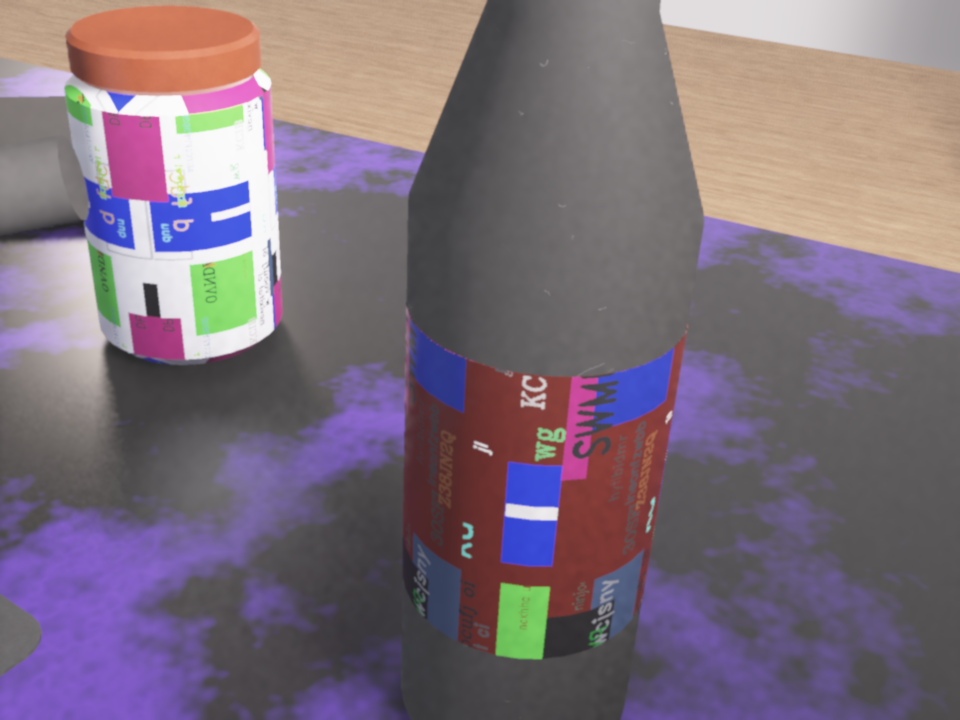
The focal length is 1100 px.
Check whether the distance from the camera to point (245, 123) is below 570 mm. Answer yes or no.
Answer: Yes
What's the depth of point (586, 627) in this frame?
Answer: Its depth is about 247 mm.
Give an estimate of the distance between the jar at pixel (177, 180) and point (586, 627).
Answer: Roughly 221 mm.
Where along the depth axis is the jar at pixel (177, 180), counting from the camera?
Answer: 379 mm or so.
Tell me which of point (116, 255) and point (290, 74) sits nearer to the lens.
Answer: That would be point (116, 255).
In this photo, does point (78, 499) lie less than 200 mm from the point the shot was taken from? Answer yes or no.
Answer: No
